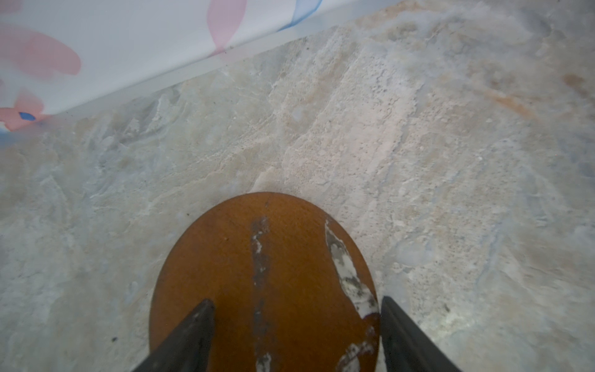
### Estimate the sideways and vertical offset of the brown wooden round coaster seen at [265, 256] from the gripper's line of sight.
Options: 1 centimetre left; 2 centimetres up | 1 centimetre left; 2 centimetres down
1 centimetre left; 2 centimetres up

